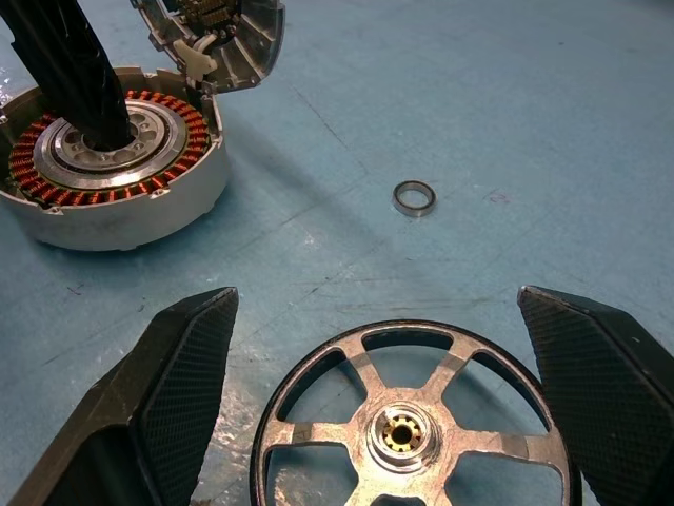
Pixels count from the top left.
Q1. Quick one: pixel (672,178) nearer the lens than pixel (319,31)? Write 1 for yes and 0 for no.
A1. 1

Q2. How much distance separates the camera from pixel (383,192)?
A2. 8.2 in

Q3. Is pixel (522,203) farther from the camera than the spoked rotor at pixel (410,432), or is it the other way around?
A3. pixel (522,203)

